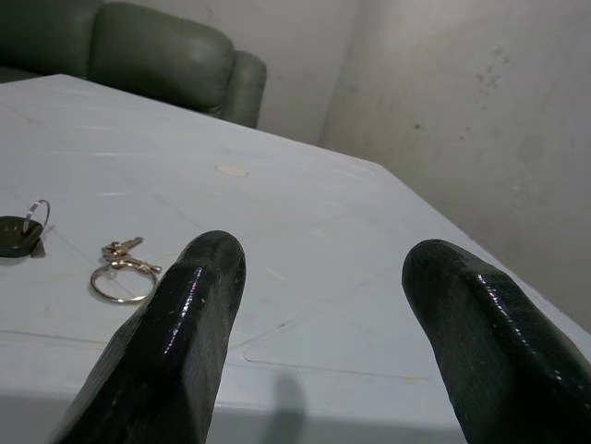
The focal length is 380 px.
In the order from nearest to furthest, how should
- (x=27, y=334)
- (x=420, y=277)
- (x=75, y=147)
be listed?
(x=420, y=277) → (x=27, y=334) → (x=75, y=147)

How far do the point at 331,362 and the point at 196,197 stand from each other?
239 millimetres

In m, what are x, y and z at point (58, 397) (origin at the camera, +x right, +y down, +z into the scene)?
(-0.102, 0.076, 0.156)

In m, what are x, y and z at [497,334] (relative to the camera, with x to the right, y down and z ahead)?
(0.034, 0.020, 0.064)

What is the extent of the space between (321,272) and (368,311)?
2.21 inches

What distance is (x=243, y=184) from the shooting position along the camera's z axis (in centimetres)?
48.3

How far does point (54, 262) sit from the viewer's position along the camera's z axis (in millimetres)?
232

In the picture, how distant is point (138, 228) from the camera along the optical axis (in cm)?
29.8

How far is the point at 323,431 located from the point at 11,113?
513 millimetres

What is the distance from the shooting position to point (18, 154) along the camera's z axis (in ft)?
1.178

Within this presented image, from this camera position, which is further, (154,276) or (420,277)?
(154,276)

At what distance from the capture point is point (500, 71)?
0.816m

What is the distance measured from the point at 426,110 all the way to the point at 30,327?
3.268ft

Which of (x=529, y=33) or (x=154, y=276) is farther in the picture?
(x=529, y=33)

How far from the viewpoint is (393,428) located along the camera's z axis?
19.5cm

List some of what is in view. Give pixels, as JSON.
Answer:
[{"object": "sofa", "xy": [165, 66]}]

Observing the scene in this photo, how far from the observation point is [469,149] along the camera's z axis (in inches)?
33.24

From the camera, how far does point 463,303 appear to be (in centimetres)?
7.6
